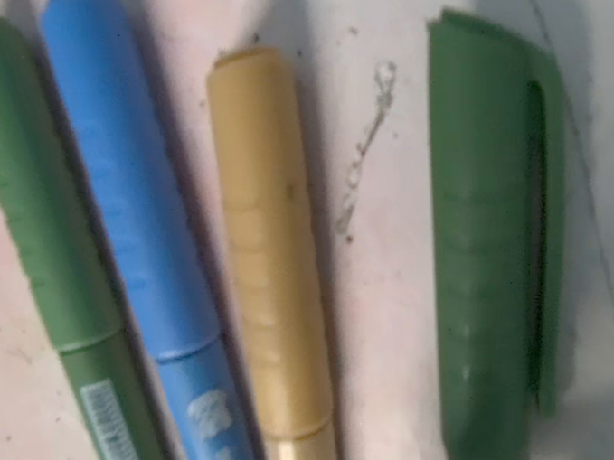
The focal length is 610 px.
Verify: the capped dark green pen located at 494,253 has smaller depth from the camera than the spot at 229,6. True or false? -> true
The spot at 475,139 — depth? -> That's 7.3 cm.
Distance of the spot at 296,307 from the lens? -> Depth: 10.0 cm.
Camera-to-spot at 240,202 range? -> Close to 9.7 cm.
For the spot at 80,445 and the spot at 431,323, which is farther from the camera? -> The spot at 80,445 is the more distant one.
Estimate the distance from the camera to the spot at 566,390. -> Roughly 8.6 cm from the viewpoint.
